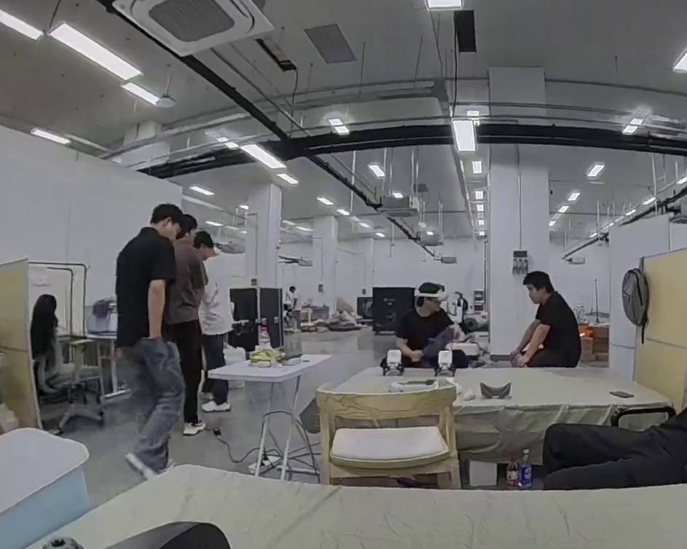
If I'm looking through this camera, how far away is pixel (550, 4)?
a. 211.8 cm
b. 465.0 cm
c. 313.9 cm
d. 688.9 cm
b
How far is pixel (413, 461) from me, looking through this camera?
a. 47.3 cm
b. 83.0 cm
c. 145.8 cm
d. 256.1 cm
c
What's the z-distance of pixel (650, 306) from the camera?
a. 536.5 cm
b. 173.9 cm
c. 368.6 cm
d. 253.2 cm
d
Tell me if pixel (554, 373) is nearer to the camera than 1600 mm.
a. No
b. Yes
a
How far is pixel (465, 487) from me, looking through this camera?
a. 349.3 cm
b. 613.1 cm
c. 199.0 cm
c
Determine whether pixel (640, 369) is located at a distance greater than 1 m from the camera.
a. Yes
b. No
a
